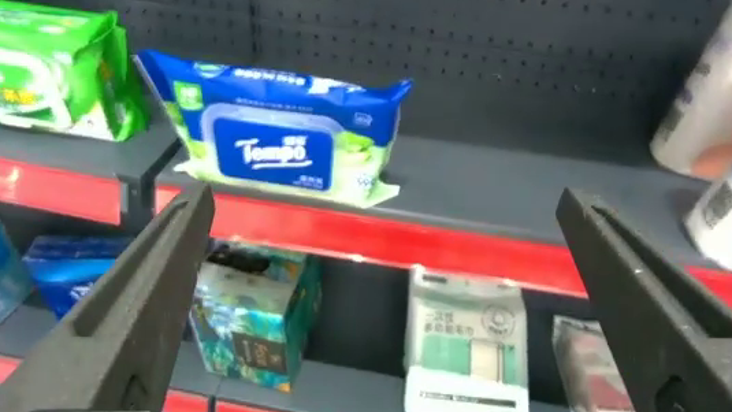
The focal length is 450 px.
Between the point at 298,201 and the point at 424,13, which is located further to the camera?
the point at 424,13

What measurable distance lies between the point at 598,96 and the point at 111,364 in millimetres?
629

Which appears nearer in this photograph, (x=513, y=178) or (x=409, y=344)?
(x=513, y=178)

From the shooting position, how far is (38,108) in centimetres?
40.0

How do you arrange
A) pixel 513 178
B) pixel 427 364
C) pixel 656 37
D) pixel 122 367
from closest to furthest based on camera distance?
pixel 122 367 → pixel 513 178 → pixel 656 37 → pixel 427 364

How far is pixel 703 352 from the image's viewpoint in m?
0.076

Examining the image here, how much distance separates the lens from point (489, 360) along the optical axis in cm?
64.1

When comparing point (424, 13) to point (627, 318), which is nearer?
point (627, 318)

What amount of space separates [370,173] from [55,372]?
30.3cm

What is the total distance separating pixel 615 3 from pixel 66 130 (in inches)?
23.85

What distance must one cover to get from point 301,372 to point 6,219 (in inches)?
22.85

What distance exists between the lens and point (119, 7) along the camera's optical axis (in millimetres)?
610

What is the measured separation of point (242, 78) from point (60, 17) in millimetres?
198

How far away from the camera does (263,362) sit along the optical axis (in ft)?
1.973

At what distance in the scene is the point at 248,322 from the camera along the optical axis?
549mm

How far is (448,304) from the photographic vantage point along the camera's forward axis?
0.671 meters

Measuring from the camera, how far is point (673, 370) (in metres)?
0.083

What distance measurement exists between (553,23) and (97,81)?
497 mm

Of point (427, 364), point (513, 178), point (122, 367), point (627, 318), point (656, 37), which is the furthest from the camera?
point (427, 364)

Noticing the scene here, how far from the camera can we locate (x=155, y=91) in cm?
35.0

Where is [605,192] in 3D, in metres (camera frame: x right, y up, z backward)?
(0.231, 0.013, -0.439)

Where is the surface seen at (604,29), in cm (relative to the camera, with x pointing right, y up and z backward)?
(28.3, 20.9, -54.8)

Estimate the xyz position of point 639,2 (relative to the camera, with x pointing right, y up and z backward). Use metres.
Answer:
(0.316, 0.235, -0.534)
